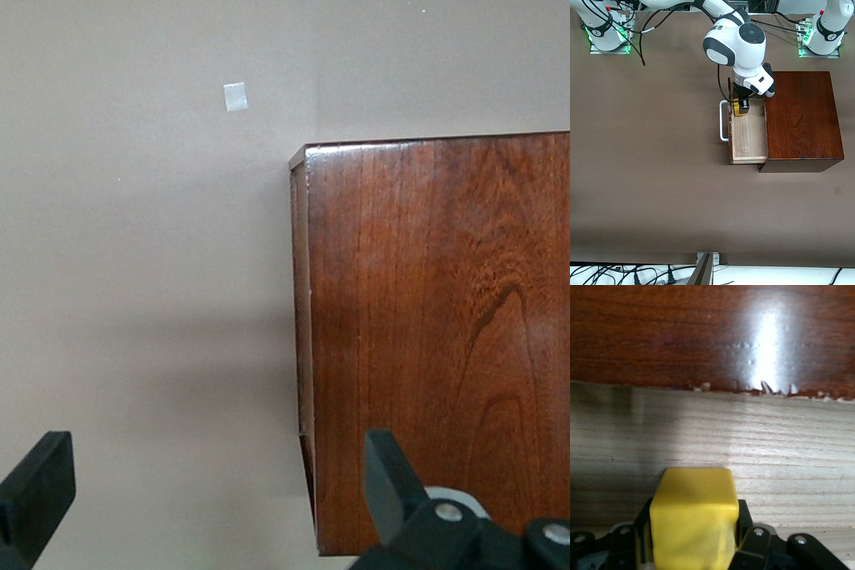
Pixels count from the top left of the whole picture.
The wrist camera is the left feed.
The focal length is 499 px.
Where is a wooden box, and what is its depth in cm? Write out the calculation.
Position in the image: (465, 325)
Opposite edges: (466, 138), (478, 497)
Size in the image = √((478 - 466)² + (497 - 138)²) = 359 px
Physical size ≈ 29.1 cm
Depth = focal length · physical size / size in the image = 499 · 29.1 / 359 = 40.4 cm
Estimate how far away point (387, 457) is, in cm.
13.1
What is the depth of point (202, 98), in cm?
56.9
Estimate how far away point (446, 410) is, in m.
0.40
